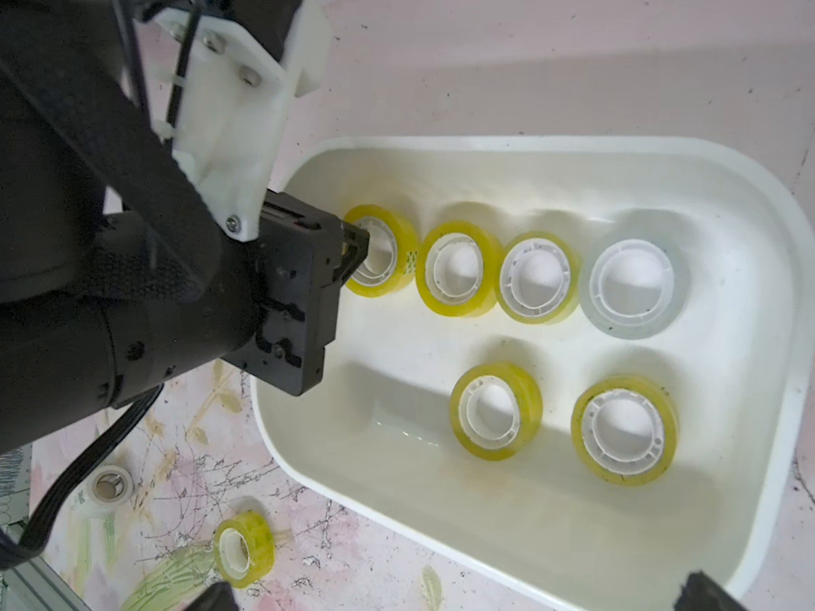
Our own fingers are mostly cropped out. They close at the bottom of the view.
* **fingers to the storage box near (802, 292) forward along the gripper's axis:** 2.7 inches
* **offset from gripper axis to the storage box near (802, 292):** 4.1 inches to the right, 1.5 inches up
